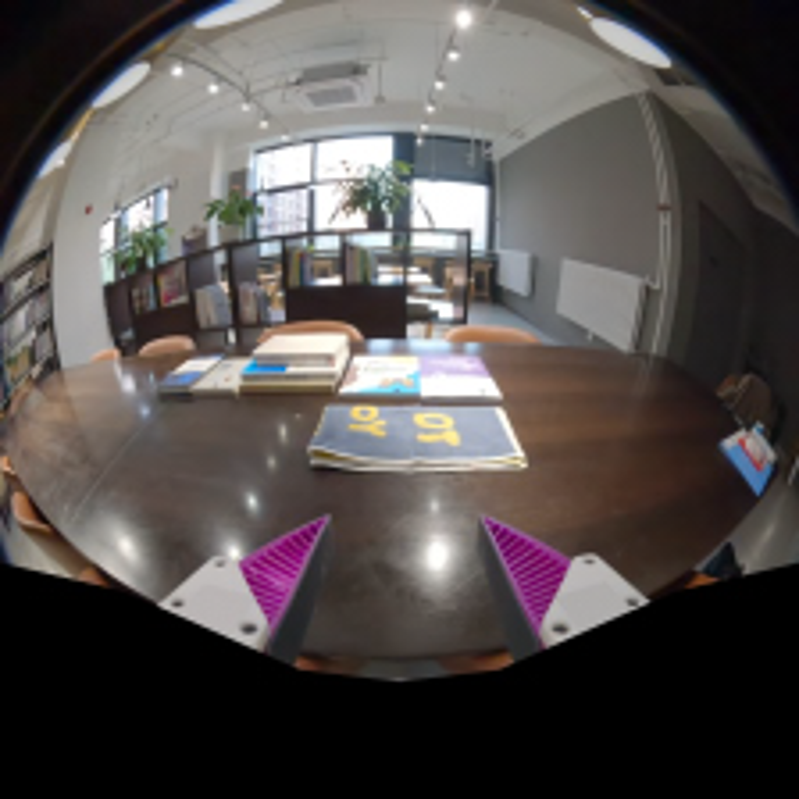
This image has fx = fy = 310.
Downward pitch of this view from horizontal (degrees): 29°
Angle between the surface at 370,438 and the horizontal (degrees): 3°
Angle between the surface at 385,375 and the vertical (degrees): 89°
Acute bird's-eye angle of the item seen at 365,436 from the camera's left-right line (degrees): 1°
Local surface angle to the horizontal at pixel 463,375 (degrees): 1°
